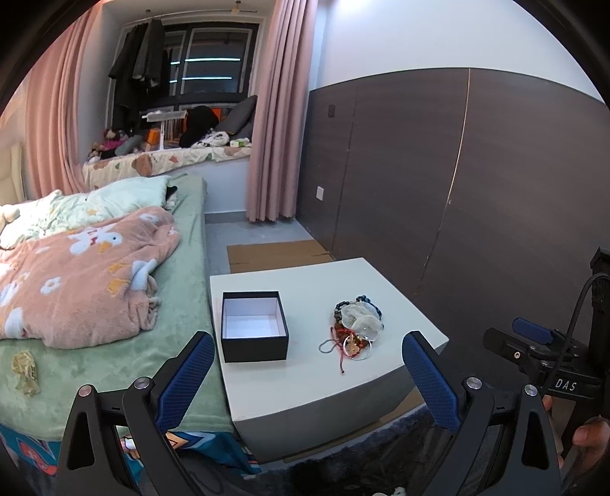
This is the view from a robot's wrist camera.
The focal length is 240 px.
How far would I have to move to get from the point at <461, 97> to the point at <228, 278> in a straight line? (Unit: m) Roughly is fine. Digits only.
0.98
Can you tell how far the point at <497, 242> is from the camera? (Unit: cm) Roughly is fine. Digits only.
56
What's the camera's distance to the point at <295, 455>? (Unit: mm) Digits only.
531
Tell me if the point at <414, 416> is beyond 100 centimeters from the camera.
No.
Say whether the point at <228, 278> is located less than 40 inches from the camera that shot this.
Yes.
